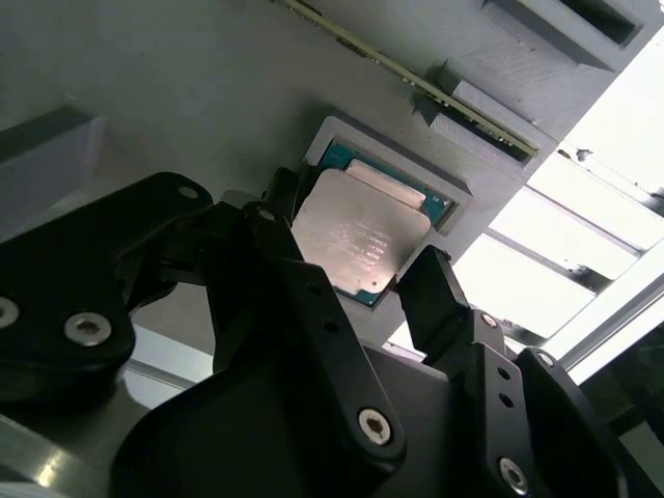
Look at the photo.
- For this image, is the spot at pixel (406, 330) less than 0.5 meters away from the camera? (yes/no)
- Yes.
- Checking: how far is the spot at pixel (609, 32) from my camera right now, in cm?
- About 10.3 centimeters.
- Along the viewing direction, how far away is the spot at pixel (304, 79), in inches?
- About 5.2 inches.
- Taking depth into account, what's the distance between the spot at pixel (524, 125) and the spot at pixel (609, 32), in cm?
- About 2.9 centimeters.
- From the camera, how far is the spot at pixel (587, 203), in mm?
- About 158 millimeters.
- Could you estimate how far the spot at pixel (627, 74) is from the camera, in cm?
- About 13.4 centimeters.
